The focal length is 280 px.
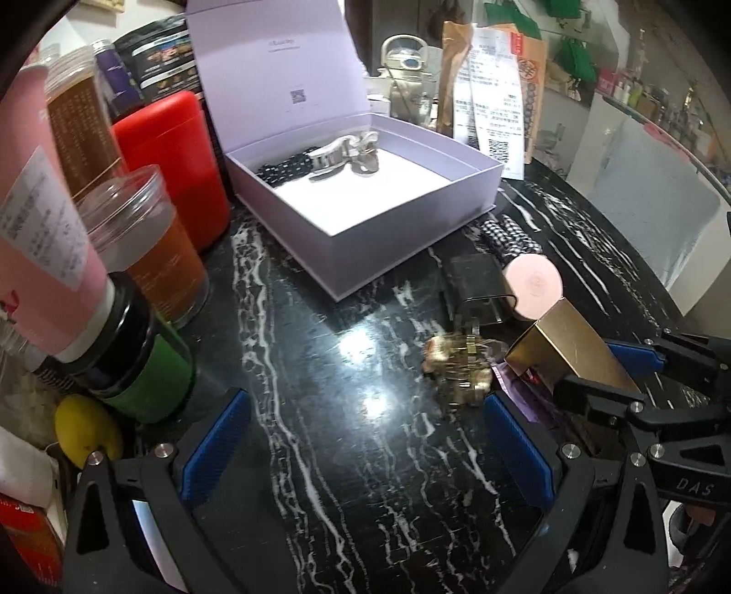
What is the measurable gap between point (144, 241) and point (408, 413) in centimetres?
19.6

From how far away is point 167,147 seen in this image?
15.3 centimetres

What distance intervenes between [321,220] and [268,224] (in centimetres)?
5.2

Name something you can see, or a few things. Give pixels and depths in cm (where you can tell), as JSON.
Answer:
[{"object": "dark clear case", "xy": [475, 285]}, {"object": "gold trinket", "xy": [456, 366], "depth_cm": 15.2}]

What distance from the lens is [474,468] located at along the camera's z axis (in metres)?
0.135

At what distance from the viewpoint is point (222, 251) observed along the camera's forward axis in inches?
9.58

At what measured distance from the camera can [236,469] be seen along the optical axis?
5.25 inches

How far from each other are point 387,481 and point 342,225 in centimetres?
21.5

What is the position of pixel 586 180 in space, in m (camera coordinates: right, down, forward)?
(1.373, -0.798, 1.187)

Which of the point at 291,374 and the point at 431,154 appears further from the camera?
the point at 431,154

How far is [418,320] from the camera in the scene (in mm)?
198

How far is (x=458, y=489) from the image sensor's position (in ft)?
0.421

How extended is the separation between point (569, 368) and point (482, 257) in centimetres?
10.2

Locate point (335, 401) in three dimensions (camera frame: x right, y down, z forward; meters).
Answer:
(-0.017, 0.055, 0.162)

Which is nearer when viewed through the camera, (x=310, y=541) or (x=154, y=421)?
(x=310, y=541)

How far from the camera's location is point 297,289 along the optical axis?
21.4 centimetres

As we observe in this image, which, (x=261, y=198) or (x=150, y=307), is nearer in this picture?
(x=150, y=307)

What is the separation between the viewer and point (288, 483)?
13.1 cm
